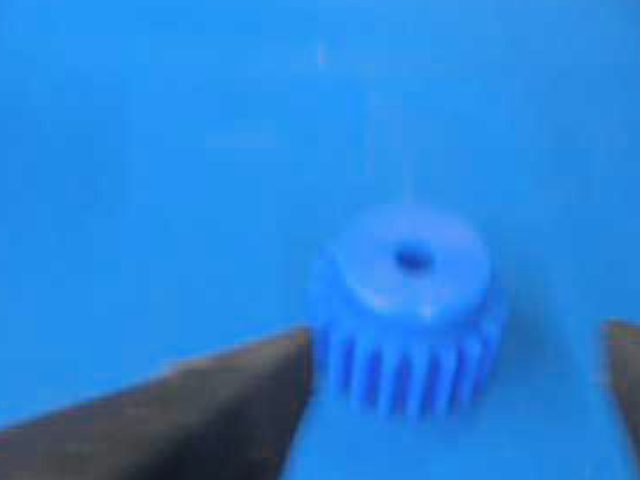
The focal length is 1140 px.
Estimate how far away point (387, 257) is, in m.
0.36
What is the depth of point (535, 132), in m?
0.47
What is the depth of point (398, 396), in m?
0.36
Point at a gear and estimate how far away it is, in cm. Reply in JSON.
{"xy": [407, 301], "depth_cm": 34.4}
